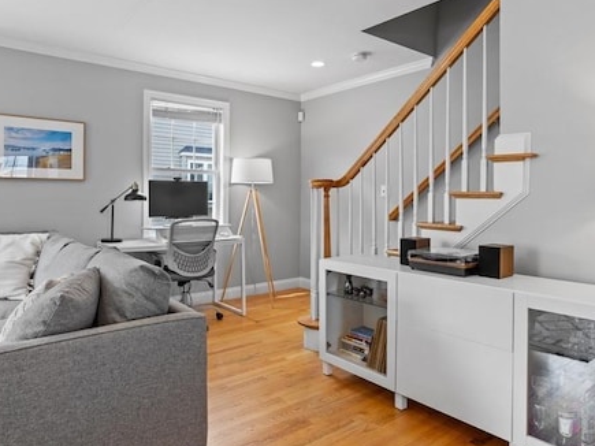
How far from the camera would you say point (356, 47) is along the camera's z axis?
11.9 ft

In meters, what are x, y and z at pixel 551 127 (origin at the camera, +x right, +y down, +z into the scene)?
(1.27, -0.48, 2.19)

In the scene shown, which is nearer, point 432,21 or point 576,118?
point 576,118

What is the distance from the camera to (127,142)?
4.09m

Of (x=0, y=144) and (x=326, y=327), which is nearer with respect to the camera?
(x=326, y=327)

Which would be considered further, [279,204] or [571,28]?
[279,204]

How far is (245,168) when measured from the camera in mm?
4573

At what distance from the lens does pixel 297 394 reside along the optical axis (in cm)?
256

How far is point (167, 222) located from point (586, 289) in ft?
11.6

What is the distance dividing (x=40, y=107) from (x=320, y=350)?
3.02 metres

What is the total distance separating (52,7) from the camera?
284 cm

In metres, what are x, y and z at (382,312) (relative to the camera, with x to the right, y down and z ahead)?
(0.50, 0.53, 2.64)

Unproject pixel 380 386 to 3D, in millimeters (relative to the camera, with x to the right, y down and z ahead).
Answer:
(488, 960, 2619)

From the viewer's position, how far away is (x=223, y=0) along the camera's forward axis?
276 centimetres

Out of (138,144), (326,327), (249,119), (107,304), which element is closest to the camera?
(107,304)

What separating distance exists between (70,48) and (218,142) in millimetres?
1650

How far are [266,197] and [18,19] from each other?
2873mm

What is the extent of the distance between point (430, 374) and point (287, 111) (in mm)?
3779

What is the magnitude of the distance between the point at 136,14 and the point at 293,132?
2602mm

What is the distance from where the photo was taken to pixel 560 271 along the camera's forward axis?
7.18 ft

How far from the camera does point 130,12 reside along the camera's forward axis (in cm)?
294

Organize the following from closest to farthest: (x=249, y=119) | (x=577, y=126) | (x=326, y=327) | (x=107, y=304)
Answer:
(x=107, y=304), (x=577, y=126), (x=326, y=327), (x=249, y=119)

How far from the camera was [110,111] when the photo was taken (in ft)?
13.0
